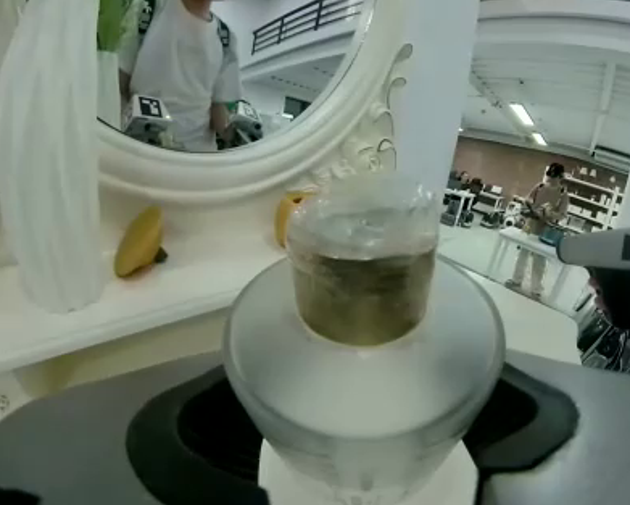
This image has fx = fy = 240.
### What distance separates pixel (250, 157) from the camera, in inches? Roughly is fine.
10

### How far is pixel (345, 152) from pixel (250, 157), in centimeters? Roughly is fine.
15

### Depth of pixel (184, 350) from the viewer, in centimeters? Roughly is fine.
24

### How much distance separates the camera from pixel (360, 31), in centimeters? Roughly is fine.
29

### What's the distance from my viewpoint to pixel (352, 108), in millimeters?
301

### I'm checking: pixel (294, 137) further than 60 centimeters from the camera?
no

